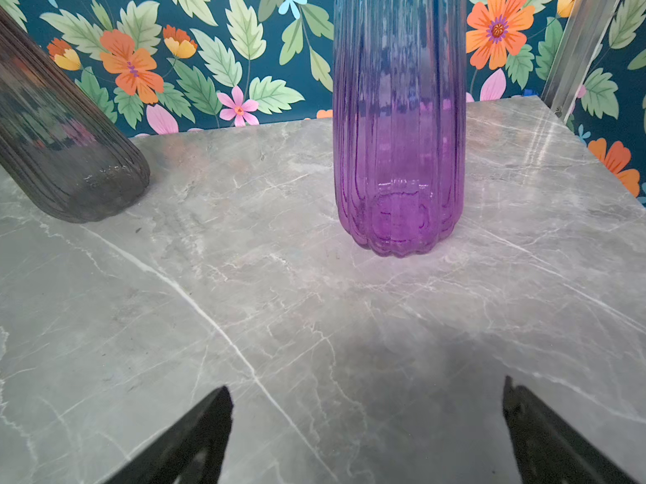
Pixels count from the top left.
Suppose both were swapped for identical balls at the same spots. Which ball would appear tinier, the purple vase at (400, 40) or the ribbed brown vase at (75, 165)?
the ribbed brown vase

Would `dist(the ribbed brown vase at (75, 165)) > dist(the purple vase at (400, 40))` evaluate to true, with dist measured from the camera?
yes

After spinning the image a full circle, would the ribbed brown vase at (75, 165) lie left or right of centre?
left

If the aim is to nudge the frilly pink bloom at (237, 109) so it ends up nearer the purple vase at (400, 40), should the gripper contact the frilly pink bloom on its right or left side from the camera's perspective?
left

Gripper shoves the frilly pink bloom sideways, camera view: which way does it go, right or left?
left

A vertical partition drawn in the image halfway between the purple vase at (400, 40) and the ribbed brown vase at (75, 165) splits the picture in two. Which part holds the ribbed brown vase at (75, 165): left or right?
left

